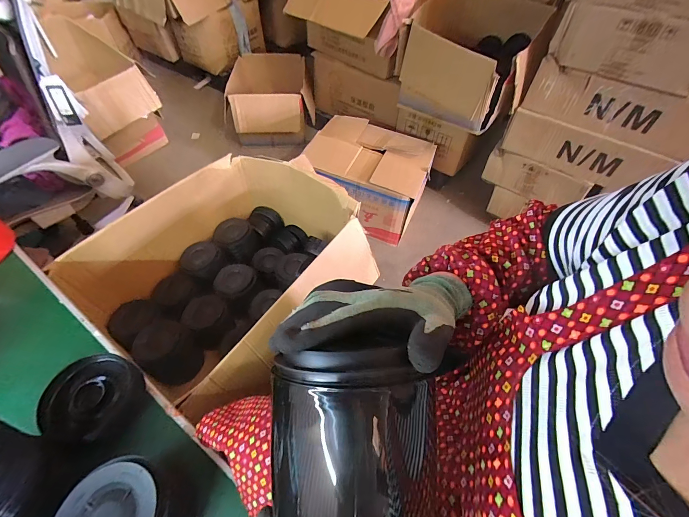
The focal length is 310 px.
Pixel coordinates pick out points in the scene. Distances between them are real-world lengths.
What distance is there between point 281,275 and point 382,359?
80.8 centimetres

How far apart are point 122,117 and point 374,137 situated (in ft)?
4.833

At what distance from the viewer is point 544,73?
1.218 metres

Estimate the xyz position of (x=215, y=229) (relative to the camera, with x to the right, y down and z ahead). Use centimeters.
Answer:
(-42.1, -9.6, 102.8)

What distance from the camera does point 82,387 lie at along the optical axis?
1.551ft

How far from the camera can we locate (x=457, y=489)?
0.998 feet

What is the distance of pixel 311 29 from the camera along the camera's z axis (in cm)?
188.7

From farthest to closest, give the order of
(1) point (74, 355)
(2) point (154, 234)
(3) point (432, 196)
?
(3) point (432, 196) > (2) point (154, 234) > (1) point (74, 355)

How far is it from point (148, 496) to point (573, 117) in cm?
164.5

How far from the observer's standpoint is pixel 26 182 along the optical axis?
3.477 ft

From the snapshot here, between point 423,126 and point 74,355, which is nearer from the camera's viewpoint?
point 74,355

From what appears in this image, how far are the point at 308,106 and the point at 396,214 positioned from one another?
115.9 centimetres

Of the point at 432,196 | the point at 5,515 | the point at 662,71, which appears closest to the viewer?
the point at 5,515

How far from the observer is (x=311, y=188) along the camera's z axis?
981 mm

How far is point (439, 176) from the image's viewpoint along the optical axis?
6.070 ft

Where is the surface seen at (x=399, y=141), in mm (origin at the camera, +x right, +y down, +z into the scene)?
(286, -609, 1638)

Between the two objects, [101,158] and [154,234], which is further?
[101,158]

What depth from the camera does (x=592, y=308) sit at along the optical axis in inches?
9.47

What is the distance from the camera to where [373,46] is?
1741 mm

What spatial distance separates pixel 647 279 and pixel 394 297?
17.7 centimetres

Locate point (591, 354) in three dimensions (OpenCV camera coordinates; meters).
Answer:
(0.174, 0.067, 0.222)

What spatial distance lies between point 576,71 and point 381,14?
95.3 centimetres

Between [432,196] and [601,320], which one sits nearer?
[601,320]
